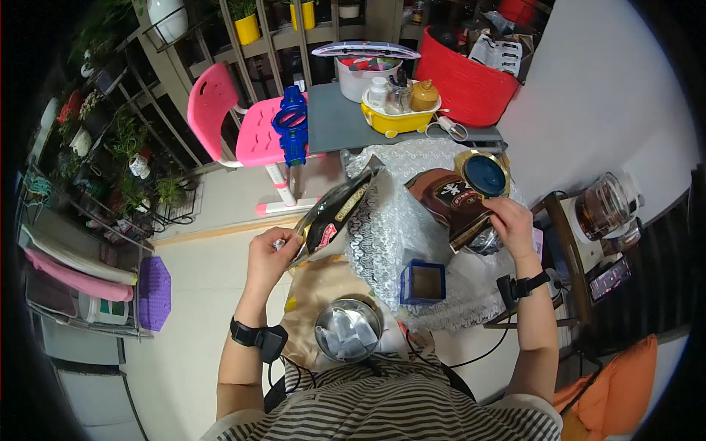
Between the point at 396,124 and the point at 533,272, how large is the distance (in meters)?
0.54

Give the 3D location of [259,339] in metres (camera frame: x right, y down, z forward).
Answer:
(-0.162, 0.189, 0.301)

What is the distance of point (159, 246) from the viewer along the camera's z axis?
1047 millimetres

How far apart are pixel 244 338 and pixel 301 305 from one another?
239 millimetres

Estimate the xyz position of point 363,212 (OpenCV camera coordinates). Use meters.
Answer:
(0.006, -0.023, 0.571)

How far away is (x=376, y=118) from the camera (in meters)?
0.63

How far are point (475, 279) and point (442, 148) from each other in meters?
0.42

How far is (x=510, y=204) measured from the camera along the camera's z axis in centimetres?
34.5

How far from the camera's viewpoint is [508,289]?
1.201ft

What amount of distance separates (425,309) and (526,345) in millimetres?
248

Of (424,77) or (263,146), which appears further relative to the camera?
(263,146)

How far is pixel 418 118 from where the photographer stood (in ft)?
2.09

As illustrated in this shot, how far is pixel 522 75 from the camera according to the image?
1.447 feet

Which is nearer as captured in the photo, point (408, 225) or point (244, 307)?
point (244, 307)

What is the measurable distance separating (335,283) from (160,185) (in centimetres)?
116.2

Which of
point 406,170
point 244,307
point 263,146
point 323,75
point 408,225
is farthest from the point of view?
point 323,75

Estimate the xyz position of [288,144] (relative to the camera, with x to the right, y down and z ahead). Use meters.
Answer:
(-0.237, -0.253, 0.685)

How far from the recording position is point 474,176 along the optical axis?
58.2 centimetres

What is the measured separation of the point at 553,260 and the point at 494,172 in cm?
54.4

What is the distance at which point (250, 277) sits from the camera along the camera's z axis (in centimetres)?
30.7

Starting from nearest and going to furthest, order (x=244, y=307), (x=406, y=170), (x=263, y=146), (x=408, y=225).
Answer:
(x=244, y=307)
(x=408, y=225)
(x=406, y=170)
(x=263, y=146)

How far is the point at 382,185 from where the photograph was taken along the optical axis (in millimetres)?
605

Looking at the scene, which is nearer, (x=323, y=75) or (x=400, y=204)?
(x=400, y=204)
